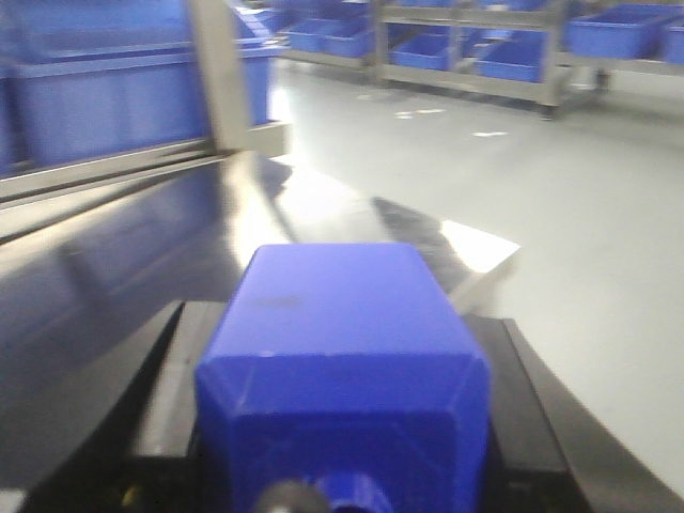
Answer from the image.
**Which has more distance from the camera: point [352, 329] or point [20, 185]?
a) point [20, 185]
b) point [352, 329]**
a) point [20, 185]

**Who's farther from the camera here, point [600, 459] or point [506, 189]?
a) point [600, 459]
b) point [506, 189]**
b) point [506, 189]

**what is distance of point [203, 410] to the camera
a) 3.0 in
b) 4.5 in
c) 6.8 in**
a) 3.0 in

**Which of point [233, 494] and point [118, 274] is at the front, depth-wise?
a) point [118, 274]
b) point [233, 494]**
b) point [233, 494]

